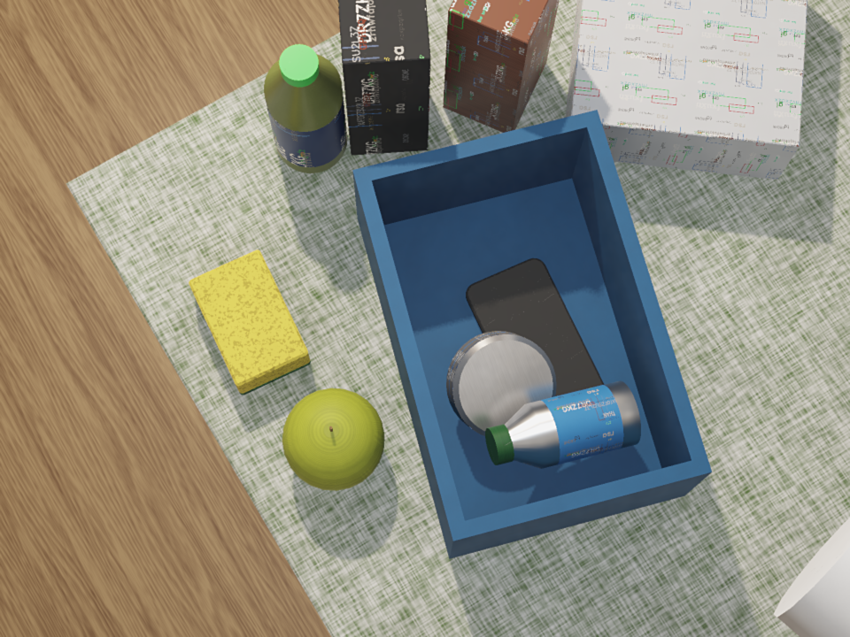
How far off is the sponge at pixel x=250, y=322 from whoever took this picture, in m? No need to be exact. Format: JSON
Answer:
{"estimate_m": 1.3}
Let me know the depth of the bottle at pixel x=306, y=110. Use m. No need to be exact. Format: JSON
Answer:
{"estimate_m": 1.2}
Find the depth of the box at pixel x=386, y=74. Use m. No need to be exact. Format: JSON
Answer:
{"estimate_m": 1.2}
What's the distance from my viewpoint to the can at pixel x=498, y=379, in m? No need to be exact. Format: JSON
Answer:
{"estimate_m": 1.2}
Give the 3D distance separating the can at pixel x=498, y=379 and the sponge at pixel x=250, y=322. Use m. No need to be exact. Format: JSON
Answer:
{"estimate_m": 0.2}
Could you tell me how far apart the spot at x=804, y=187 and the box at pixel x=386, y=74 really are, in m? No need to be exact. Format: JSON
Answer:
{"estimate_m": 0.4}
